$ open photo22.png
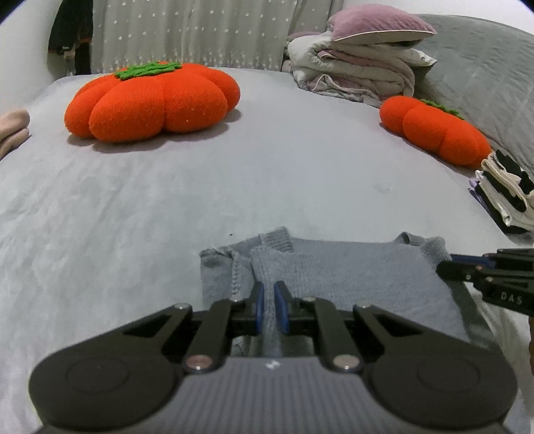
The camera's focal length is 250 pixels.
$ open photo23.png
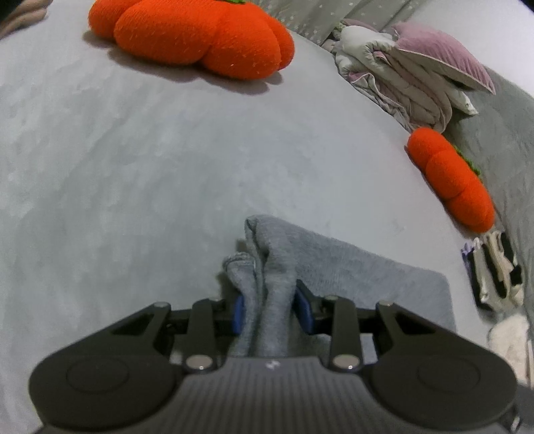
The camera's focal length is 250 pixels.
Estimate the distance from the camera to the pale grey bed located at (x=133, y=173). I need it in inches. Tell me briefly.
It's about 6.5 inches away.
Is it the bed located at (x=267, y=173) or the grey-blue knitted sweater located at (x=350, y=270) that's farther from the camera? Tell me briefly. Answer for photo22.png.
It's the bed.
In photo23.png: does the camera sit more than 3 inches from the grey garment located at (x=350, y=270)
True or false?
true
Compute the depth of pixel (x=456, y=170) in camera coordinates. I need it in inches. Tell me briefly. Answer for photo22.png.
Looks like 20.6 inches.
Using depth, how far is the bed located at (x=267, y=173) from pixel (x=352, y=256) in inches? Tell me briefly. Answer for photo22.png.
~6.8 inches
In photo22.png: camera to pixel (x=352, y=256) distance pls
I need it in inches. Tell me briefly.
Around 9.0 inches.
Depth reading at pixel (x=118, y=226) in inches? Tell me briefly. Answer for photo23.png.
It's roughly 5.5 inches from the lens.
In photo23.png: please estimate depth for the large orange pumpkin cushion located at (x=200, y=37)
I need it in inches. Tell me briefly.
It's about 9.1 inches away.
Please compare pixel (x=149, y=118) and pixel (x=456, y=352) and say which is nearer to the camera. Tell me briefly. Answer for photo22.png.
Pixel (x=456, y=352), it seems.
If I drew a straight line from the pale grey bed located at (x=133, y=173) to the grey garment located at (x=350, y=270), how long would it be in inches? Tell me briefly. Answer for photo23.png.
Roughly 7.0 inches.
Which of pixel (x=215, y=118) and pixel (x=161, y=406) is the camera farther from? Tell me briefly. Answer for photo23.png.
Pixel (x=215, y=118), I'd say.
